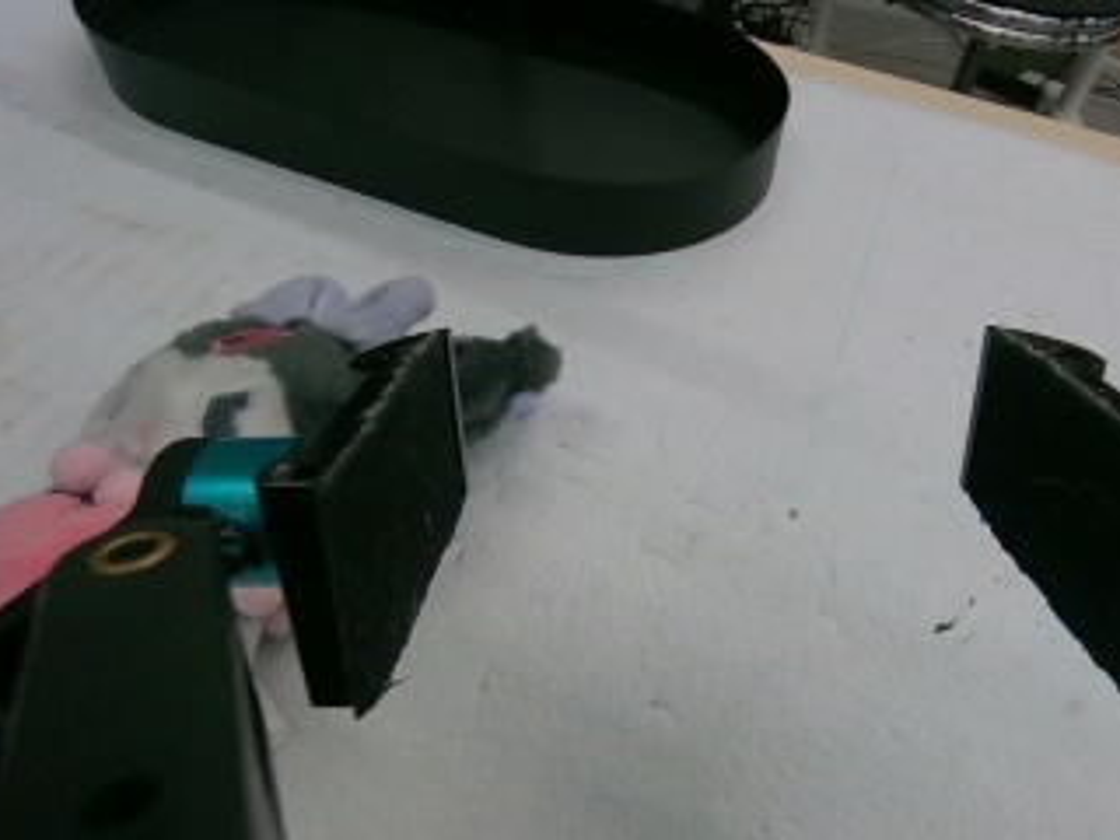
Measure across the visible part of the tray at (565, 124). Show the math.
Actual size ≈ 24.0 cm
Opposite edges: (169, 127), (782, 127)
Size in the image = 782 - 169 = 613 px
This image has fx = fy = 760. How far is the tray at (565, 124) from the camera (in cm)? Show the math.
Depth = focal length · actual size / size in the image = 760 · 24.0 / 613 = 29.8 cm
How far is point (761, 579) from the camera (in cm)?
19.0
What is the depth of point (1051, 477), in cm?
9.1
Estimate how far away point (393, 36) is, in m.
0.364
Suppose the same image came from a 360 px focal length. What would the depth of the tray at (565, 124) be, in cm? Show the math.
Depth = focal length · actual size / size in the image = 360 · 24.0 / 613 = 14.1 cm
